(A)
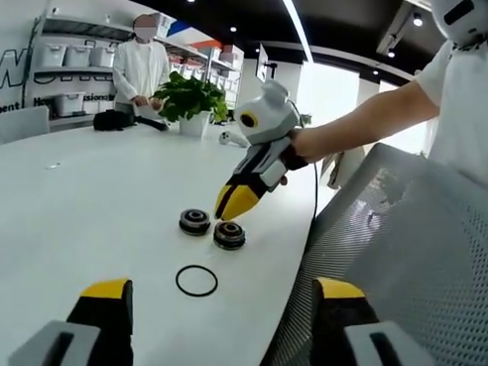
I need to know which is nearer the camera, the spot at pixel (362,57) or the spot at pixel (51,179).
the spot at pixel (51,179)

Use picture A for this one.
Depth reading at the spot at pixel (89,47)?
138.2 cm

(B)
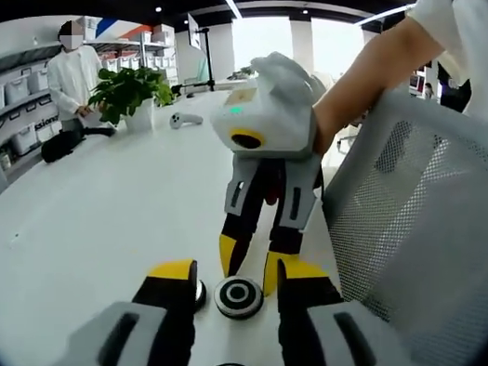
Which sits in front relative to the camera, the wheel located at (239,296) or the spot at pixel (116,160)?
the wheel located at (239,296)

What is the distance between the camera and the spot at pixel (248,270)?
19.4 cm

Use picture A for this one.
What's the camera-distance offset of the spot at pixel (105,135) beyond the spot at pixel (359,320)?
67.7 cm

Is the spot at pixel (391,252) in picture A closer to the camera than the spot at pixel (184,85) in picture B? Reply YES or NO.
YES

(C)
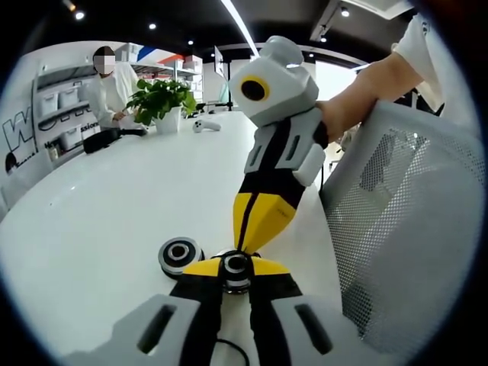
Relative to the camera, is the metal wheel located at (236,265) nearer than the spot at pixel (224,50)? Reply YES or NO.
YES

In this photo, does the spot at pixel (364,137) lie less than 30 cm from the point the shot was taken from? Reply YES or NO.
YES

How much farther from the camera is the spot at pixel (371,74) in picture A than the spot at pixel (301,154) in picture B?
422.3 cm

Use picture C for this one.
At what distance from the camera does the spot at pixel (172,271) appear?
11.3 cm

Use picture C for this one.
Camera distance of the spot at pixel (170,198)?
23.5 cm

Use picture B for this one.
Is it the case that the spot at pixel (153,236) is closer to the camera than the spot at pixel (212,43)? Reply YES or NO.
YES

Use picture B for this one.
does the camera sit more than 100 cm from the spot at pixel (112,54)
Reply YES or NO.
YES

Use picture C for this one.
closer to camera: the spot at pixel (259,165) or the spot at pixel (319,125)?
the spot at pixel (319,125)

